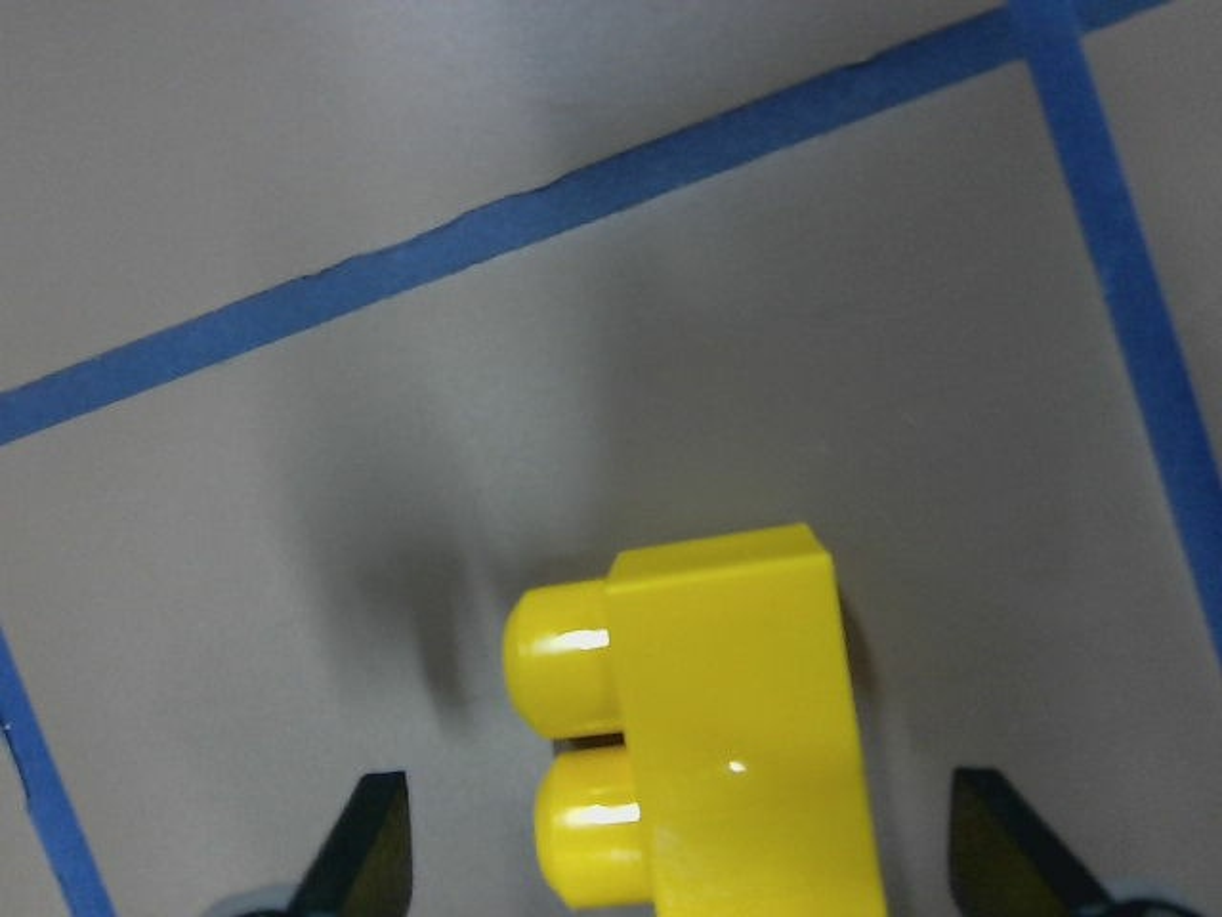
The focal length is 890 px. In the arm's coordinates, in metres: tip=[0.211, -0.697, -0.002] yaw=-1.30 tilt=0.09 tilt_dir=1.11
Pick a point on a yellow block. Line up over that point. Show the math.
Yellow block: pixel (736, 734)
Going straight down, the gripper lands at: (684, 779)
Offset right in the image ≈ 0.008 m
Offset up in the image ≈ 0.018 m
Image right, in the arm's axes = (cos(yaw), sin(yaw)) = (cos(-1.30), sin(-1.30)) = (0.267, -0.964)
Image up, in the arm's axes = (-sin(yaw), cos(yaw)) = (0.964, 0.267)
Move = offset right × image right + offset up × image up = 0.008 × (0.267, -0.964) + 0.018 × (0.964, 0.267) = (0.019, -0.003) m
New position = tip + move = (0.211, -0.697) + (0.019, -0.003) = (0.230, -0.700) m
Distance to move = √(0.019² + (-0.003)²) = 0.019 m
Already lined up (within 0.02 m)? 0.019 < 0.02, so yes
